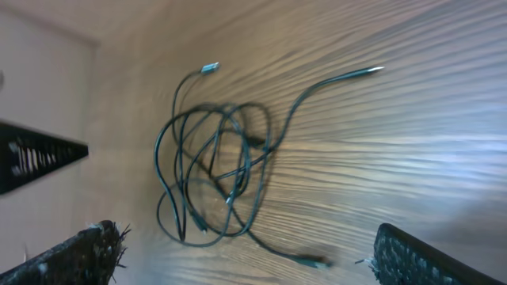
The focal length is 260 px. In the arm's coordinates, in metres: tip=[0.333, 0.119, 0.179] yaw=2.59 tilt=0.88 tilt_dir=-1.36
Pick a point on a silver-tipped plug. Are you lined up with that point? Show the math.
Silver-tipped plug: pixel (211, 67)
Going straight down, the gripper lands at: (383, 205)
Offset right in the image: about -0.250 m
Offset up in the image: about 0.212 m
Image right, in the arm's axes = (cos(yaw), sin(yaw)) = (cos(2.59), sin(2.59)) = (-0.852, 0.524)
Image up, in the arm's axes = (-sin(yaw), cos(yaw)) = (-0.524, -0.852)
Move = offset right * image right + offset up * image up = -0.250 * (-0.852, 0.524) + 0.212 * (-0.524, -0.852) = (0.102, -0.312) m
New position = tip + move = (0.333, 0.119) + (0.102, -0.312) = (0.435, -0.193) m
Distance to move = sqrt(0.102^2 + (-0.312)^2) = 0.328 m
Lined up (within 0.02 m)? 0.328 >= 0.02, so no
